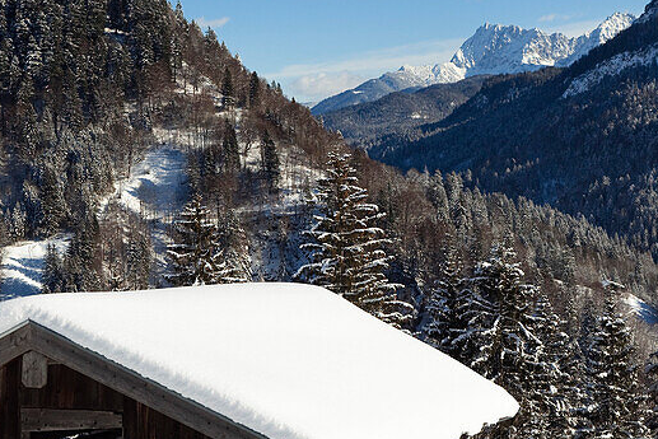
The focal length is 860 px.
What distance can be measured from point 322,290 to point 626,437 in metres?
27.3

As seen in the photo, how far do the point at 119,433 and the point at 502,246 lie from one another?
27900 mm

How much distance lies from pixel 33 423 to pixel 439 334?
108ft

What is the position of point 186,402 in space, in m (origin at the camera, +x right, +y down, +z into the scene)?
(-1.35, 1.74, 8.02)

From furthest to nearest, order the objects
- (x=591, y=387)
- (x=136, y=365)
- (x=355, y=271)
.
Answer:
1. (x=591, y=387)
2. (x=355, y=271)
3. (x=136, y=365)

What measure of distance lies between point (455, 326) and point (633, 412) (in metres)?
11.1

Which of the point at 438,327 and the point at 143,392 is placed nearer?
the point at 143,392

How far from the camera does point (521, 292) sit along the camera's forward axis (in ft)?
124

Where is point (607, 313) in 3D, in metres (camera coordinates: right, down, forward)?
(14.06, 4.80, 43.67)

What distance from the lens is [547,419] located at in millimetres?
39712

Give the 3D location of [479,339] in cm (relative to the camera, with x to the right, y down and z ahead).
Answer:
(650, 520, 3719)

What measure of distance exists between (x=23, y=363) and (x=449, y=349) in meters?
31.5

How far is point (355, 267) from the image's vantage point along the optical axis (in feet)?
117

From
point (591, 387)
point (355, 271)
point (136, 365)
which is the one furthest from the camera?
point (591, 387)

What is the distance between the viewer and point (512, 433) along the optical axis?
36579 mm

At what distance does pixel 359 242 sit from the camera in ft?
118

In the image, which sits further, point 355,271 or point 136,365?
point 355,271

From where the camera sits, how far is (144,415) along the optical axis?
28.7ft

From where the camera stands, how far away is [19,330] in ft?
28.4

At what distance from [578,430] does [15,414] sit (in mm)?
36563

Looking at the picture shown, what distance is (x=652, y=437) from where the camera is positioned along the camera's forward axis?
36459 millimetres

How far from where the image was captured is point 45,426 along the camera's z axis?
8937mm

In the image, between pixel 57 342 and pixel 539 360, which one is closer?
pixel 57 342
